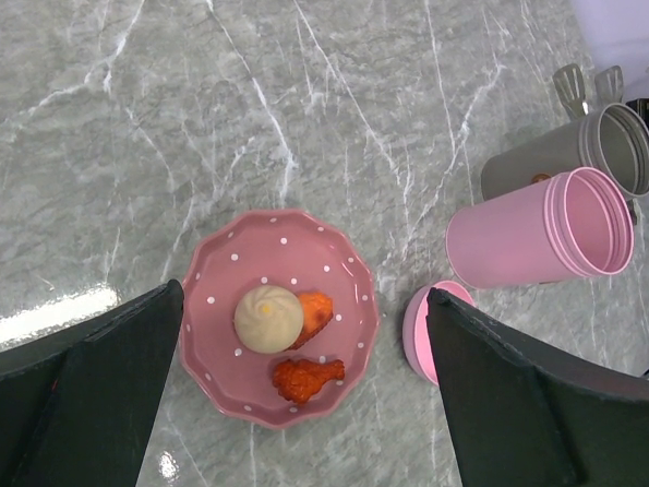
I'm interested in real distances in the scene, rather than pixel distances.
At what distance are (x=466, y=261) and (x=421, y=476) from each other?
0.781 feet

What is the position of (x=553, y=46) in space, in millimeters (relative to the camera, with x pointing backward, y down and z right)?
(-700, -324, 377)

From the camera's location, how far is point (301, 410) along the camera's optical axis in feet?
1.26

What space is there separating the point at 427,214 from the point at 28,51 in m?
0.42

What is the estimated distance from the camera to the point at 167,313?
0.14 meters

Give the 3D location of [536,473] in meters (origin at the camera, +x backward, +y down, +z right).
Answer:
(-0.074, 0.040, 0.037)

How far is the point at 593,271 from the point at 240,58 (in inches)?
15.80

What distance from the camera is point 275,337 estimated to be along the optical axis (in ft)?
1.14

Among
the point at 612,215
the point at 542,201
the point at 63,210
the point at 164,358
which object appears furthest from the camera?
the point at 612,215

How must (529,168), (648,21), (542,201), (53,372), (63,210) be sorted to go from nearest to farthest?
(53,372) → (63,210) → (542,201) → (529,168) → (648,21)

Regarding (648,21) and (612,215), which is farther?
(648,21)

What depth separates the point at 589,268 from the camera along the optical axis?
389 millimetres

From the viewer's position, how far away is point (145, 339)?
12.0cm

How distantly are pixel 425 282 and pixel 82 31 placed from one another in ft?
1.39

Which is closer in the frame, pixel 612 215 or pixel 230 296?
pixel 230 296

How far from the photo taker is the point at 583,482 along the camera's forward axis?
6.4 centimetres

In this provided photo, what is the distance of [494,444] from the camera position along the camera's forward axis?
91mm

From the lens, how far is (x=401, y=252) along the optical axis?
486mm

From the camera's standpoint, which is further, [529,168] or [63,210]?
[529,168]

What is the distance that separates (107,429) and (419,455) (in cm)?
42.1

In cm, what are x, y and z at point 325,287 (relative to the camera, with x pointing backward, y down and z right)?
(-42.5, 4.4, 0.1)

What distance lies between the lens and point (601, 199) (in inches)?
17.43

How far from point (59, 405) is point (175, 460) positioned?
31.2 centimetres
